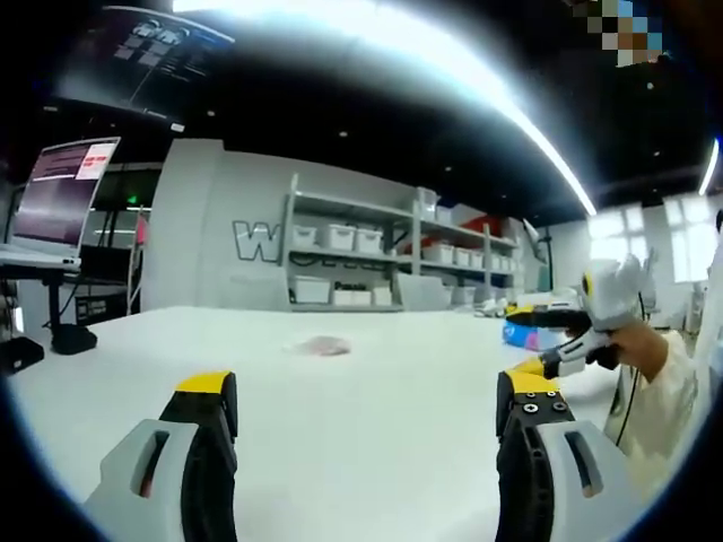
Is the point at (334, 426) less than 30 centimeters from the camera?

Yes.

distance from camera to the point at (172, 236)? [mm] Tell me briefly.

The range from the camera to the point at (172, 236) is 2037 millimeters.

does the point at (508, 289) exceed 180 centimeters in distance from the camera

Yes.

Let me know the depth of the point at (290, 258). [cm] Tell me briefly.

From the lens, the point at (290, 258) is about 295.1 centimeters away.

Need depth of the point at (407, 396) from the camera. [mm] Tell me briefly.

The distance between the lens and the point at (407, 396) is 249 millimeters.

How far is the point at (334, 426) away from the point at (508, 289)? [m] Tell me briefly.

The real-world distance between the point at (334, 426) and the point at (508, 289) is approximately 5.156 meters.

